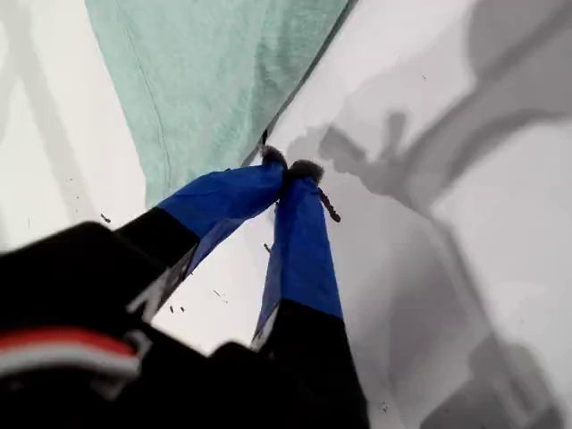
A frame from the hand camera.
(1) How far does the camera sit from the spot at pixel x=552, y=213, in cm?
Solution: 13.5
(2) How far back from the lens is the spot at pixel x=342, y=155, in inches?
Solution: 6.7
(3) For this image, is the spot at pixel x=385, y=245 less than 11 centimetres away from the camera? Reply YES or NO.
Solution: NO
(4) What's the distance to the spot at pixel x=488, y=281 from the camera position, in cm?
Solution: 15.3
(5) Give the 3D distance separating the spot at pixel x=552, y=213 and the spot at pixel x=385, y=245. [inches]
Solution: 2.3
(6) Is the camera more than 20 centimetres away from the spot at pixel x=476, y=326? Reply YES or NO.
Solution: NO
